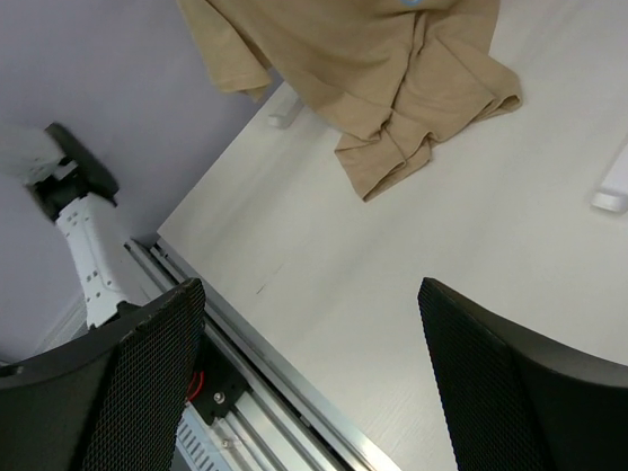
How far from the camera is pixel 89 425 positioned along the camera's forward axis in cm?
7.6

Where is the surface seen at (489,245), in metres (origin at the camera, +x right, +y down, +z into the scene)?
(0.196, 0.011, 0.491)

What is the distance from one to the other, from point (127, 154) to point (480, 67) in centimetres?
57.2

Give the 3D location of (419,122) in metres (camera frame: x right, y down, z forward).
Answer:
(0.146, -0.156, 0.607)

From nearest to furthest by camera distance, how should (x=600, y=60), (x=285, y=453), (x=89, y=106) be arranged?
1. (x=285, y=453)
2. (x=600, y=60)
3. (x=89, y=106)

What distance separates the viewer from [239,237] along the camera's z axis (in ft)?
2.238

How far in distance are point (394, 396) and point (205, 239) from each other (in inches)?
15.65

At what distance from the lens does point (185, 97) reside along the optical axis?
764mm

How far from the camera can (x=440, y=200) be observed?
0.548 metres

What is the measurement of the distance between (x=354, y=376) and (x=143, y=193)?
517 millimetres

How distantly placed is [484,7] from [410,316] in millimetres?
494

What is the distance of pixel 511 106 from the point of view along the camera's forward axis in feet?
1.842

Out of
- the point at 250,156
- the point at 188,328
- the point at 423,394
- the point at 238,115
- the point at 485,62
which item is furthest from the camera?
the point at 238,115

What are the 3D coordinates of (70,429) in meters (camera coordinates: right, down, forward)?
(-0.039, 0.031, 0.070)

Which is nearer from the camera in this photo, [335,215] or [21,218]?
[335,215]

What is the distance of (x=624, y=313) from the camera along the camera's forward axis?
40.0 cm

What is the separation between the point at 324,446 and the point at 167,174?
1.808 feet

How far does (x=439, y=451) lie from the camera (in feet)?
1.371

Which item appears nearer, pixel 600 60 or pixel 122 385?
pixel 122 385

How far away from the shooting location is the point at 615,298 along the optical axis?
41.0cm

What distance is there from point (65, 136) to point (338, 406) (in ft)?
1.672

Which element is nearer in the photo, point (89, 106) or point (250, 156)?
point (89, 106)

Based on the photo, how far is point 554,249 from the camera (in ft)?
1.499
